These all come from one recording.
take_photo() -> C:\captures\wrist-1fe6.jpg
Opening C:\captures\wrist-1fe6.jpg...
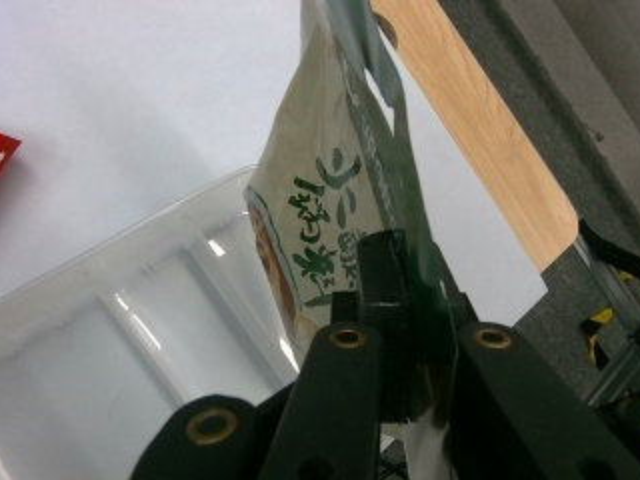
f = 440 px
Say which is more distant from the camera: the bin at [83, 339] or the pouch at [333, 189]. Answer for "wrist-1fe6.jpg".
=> The bin is deeper.
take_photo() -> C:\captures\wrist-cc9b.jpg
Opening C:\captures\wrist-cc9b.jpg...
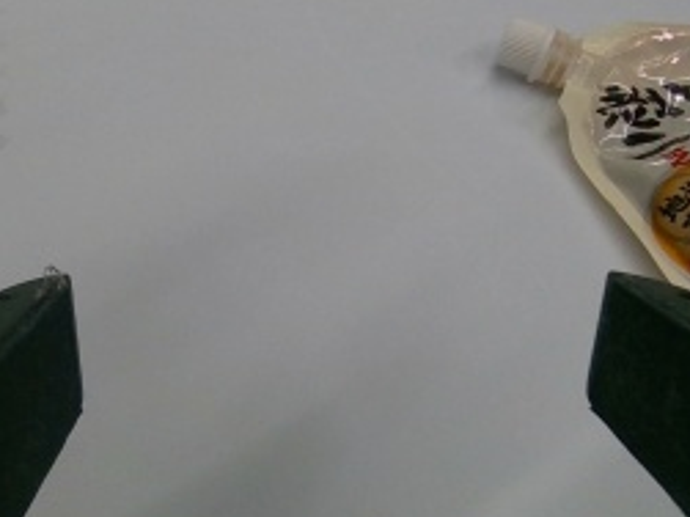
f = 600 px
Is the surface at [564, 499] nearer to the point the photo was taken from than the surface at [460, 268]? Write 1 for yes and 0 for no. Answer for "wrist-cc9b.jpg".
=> 1
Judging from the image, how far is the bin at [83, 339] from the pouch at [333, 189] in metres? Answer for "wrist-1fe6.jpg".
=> approx 0.188 metres
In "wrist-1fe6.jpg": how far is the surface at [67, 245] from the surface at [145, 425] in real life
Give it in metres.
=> About 0.108 metres.
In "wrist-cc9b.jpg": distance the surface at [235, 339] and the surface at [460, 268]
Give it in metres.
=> About 0.071 metres apart.
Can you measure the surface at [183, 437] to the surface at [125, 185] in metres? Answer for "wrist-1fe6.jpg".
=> 0.239 metres or so.
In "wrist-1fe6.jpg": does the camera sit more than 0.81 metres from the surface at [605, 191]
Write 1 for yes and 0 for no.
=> 1
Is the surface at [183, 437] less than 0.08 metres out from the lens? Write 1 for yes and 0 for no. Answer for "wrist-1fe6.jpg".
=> 1
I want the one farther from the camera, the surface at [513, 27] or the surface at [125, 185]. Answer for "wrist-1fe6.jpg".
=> I think the surface at [513, 27].
